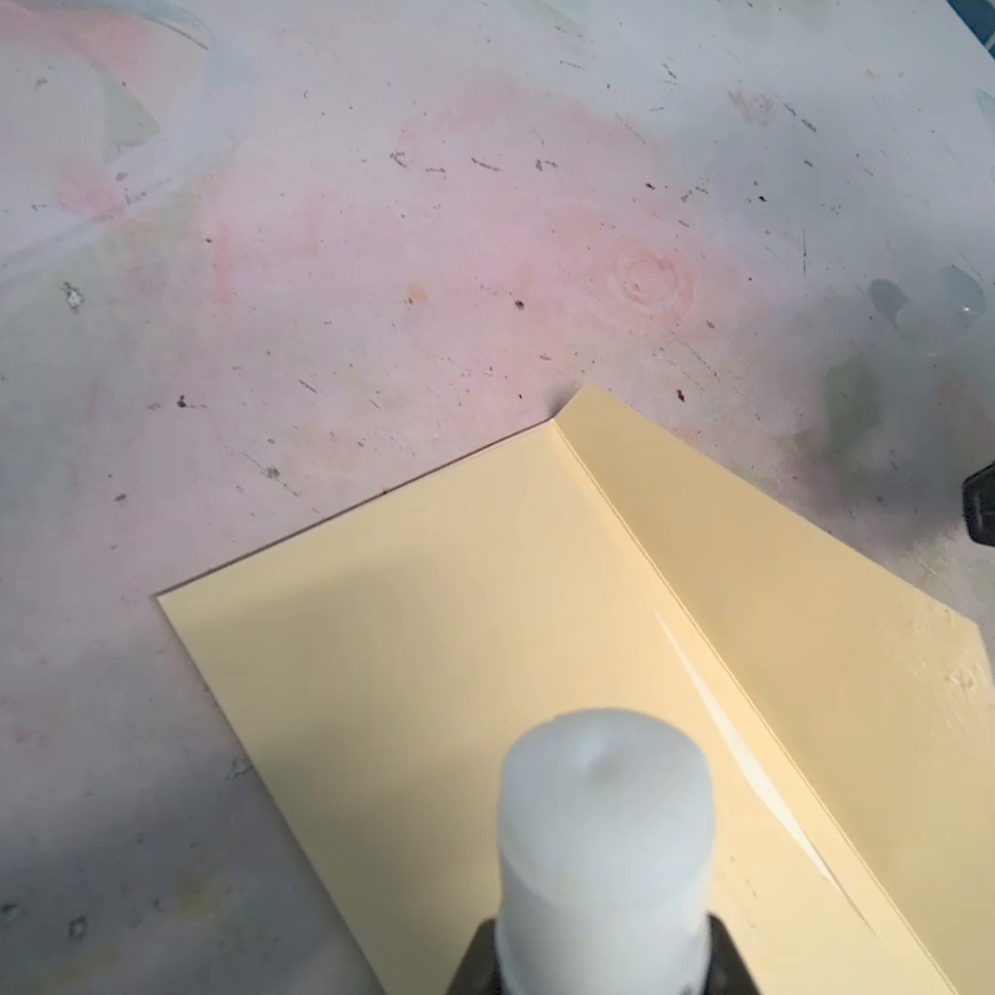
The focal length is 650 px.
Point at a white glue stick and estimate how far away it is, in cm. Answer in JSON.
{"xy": [635, 944], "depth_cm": 6.7}
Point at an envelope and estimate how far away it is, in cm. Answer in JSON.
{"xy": [577, 572], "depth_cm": 17.9}
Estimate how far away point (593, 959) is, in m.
0.068
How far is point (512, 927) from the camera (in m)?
0.072
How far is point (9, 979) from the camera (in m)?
0.110
